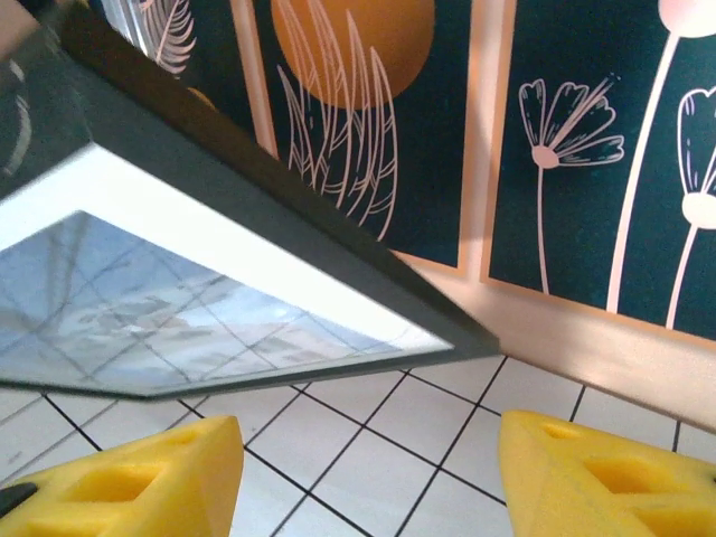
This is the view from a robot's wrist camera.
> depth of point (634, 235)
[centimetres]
The camera is 43.9 centimetres from point (634, 235).
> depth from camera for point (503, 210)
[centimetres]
Looks like 51.0 centimetres.
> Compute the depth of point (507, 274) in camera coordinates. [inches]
About 21.5 inches.
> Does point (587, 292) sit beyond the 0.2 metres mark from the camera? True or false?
true
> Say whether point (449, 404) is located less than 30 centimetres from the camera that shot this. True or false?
false
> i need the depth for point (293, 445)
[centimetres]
Estimated at 50.8 centimetres.
